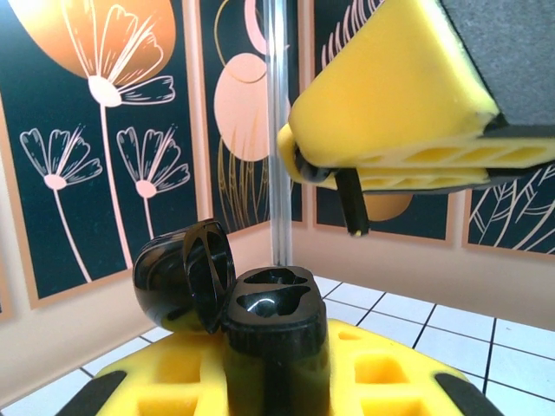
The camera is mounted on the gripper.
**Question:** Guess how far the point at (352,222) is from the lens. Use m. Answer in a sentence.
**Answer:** The camera sees the point at (352,222) at a depth of 0.090m.

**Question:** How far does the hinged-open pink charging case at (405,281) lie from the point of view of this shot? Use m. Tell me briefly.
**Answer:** This photo doesn't show any hinged-open pink charging case.

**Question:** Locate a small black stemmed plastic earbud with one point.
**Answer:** (351,206)

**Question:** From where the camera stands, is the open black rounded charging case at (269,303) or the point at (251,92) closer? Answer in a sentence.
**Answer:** Of the open black rounded charging case at (269,303) and the point at (251,92), the one in front from the camera's view is the open black rounded charging case at (269,303).

